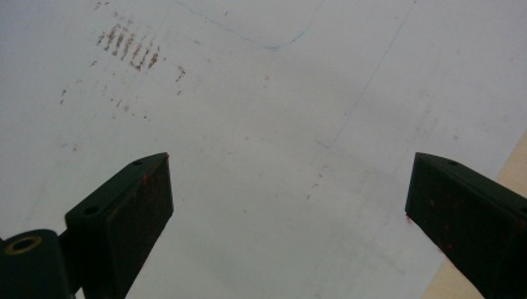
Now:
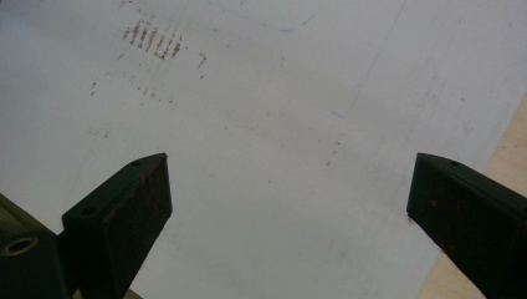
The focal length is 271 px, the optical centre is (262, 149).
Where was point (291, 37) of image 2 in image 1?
[277, 56]
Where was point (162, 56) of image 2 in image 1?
[138, 66]
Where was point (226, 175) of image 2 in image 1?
[200, 201]
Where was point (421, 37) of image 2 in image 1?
[417, 66]
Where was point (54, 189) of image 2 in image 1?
[16, 204]
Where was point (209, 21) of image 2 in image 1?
[190, 31]
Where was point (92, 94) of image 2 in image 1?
[61, 102]
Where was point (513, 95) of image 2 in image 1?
[511, 136]
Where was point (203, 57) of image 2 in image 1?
[181, 71]
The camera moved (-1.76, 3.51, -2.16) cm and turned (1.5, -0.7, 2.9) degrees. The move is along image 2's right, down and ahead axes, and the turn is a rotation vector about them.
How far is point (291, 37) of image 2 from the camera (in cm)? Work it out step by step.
Match in image 1: (277, 56)
Lens distortion: small
Corrected for the turn = (277, 56) rotated by (-1.5, 0.7, -2.9) degrees = (276, 63)
Shift in y = 63 - 37 = 26 px
Pixels from centre = 63 - 149 = -86 px
Depth = (focal length · move down - pixels from centre · move ahead) / shift = (271 · 3.51 - (-86) · (-2.16)) / 26 = (951.21 - 185.76) / 26 = 765.45 / 26 = 29.4 cm
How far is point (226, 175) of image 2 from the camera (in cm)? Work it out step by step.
Match in image 1: (200, 201)
Lens distortion: small
Corrected for the turn = (200, 201) rotated by (-1.5, 0.7, -2.9) degrees = (206, 211)
Shift in y = 211 - 175 = 36 px
Pixels from centre = 211 - 149 = 62 px
Depth = (focal length · move down - pixels from centre · move ahead) / shift = (271 · 3.51 - 62 · (-2.16)) / 36 = (951.21 - (-133.92)) / 36 = 1085.13 / 36 = 30.1 cm
